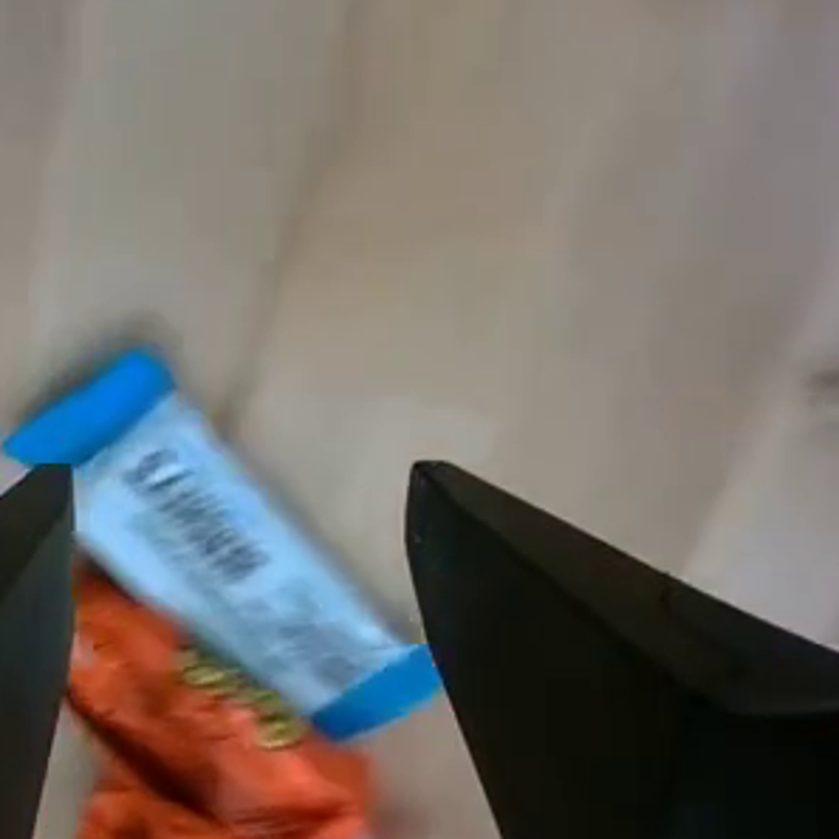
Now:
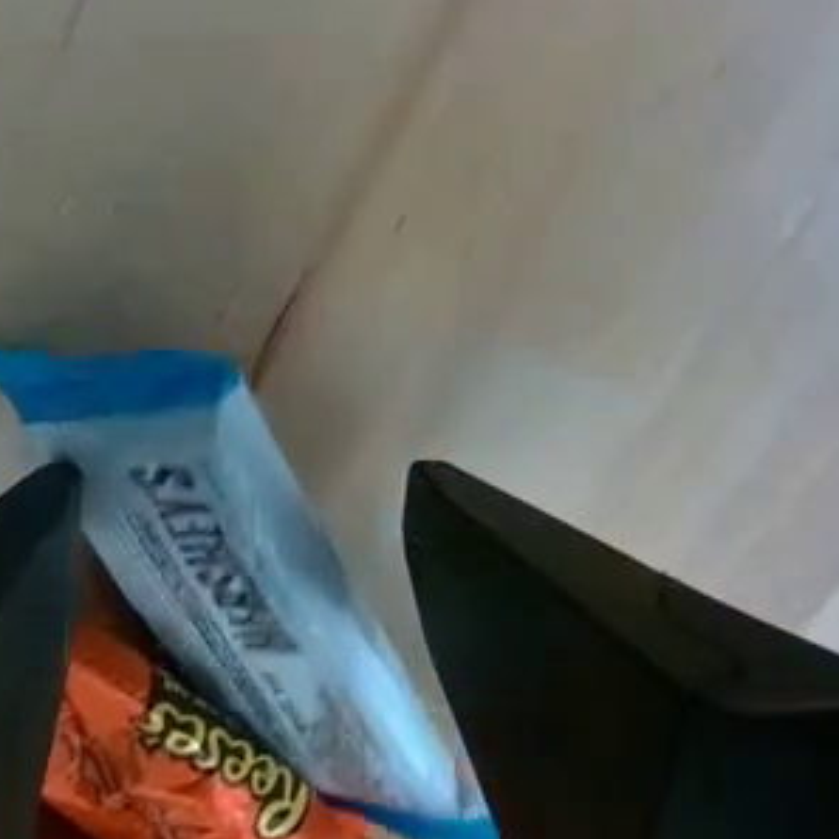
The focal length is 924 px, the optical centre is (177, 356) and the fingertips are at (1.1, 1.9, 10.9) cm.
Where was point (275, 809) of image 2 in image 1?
[277, 727]
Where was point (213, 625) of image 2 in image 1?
[203, 577]
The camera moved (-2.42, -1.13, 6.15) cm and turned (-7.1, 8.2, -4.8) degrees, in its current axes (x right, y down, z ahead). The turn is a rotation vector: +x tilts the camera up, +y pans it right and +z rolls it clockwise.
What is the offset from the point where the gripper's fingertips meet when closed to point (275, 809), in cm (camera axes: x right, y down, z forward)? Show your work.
Match in image 1: (277, 727)
Lens distortion: small
With the camera's turn undone = (277, 727) rotated by (7.1, -8.2, 4.8) degrees = (118, 600)
Shift in y = 600 - 809 = -209 px
Pixels from centre = 600 - 356 = 244 px
Depth = (focal length * move down - pixels from centre * move ahead) / shift = (924 * (-1.13) - 244 * 6.15) / (-209) = (-1044.12 - 1500.6) / (-209) = -2544.72 / (-209) = 12.2 cm
Right of the camera = (x - centre x) * depth / focal length = (275 - 177) * 12.2 / 924 = 1.3 cm
Down from the camera = (y - centre y) * depth / focal length = (809 - 356) * 12.2 / 924 = 6.0 cm
Offset = (right, down, depth) - fingertips = (1.3, 6.0, 12.2) - (1.1, 1.9, 10.9) = (0.2, 4.1, 1.3) cm
Between the fingers? no
